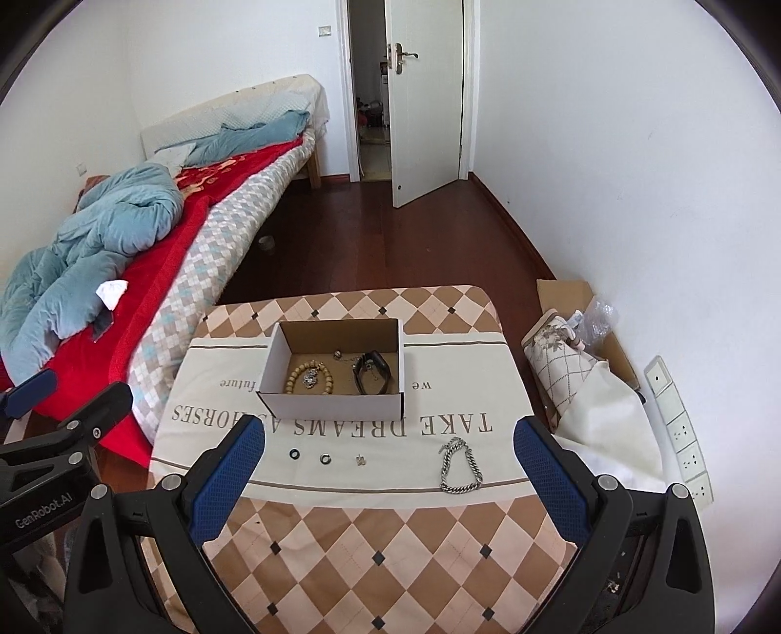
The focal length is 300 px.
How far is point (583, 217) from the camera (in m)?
0.890
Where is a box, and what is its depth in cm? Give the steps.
Pixel: (297, 342)
Edge pixels: (330, 420), (331, 320)
Size in the image = sqrt((331 - 330)**2 + (420 - 320)**2) = 100 px
Actual size ~ 13.9 cm
Distance from the camera = focal length * actual size / size in the image = 300 * 13.9 / 100 = 41.7 cm
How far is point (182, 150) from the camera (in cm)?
151.0
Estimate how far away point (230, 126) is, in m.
1.581
